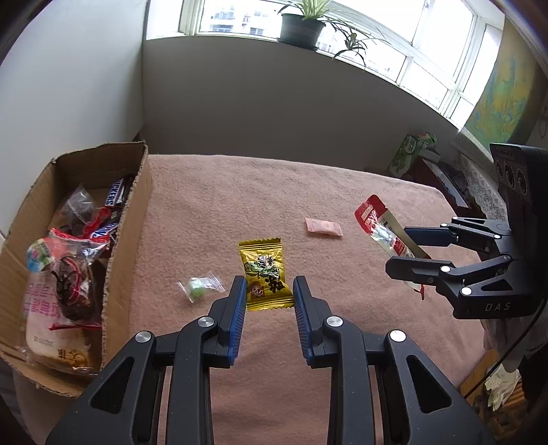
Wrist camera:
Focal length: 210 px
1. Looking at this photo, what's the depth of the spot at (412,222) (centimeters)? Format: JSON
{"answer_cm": 31.6}
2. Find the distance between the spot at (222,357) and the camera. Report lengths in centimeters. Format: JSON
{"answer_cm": 6.4}
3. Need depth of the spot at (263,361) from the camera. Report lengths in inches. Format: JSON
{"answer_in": 5.9}
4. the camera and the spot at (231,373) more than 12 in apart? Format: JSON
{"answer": false}
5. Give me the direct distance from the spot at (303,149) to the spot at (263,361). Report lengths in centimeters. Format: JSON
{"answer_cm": 79.3}
